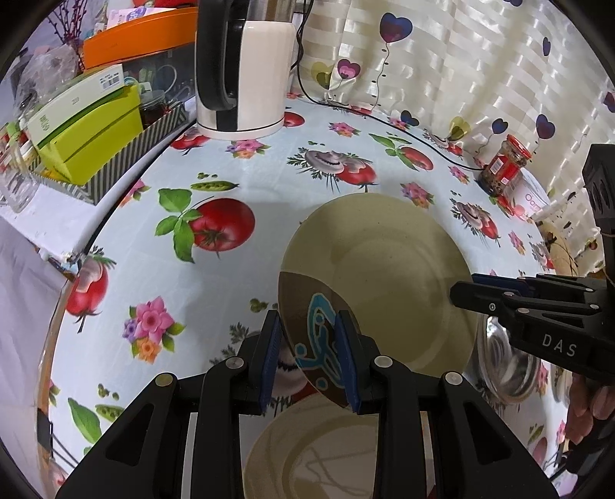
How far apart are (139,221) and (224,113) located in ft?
0.58

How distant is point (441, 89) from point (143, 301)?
589 mm

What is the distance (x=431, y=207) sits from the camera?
0.961ft

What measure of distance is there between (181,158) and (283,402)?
0.30 m

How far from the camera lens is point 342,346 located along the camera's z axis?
9.5 cm

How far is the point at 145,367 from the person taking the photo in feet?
0.46

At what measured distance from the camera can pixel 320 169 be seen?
28.9 cm

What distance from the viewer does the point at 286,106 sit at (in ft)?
1.27

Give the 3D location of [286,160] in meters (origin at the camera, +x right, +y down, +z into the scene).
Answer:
(-0.026, -0.127, 0.288)

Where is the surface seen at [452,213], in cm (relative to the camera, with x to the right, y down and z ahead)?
(21.7, -6.6, 29.8)

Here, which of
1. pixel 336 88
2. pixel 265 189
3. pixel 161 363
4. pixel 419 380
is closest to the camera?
pixel 419 380

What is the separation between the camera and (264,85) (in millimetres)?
245

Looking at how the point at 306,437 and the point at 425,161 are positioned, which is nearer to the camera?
the point at 306,437

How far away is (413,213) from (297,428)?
6.86 inches

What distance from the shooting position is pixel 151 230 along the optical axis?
0.20 metres

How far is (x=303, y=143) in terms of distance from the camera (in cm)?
31.7

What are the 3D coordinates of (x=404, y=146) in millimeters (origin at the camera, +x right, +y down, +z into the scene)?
(184, -210, 380)

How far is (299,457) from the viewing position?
11.4 centimetres

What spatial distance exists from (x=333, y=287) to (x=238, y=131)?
268mm

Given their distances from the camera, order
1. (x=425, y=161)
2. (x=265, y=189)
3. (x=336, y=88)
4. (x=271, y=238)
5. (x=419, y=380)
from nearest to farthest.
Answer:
(x=419, y=380) → (x=271, y=238) → (x=265, y=189) → (x=425, y=161) → (x=336, y=88)

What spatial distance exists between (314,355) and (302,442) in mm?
70

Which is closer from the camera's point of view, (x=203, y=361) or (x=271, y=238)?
(x=203, y=361)
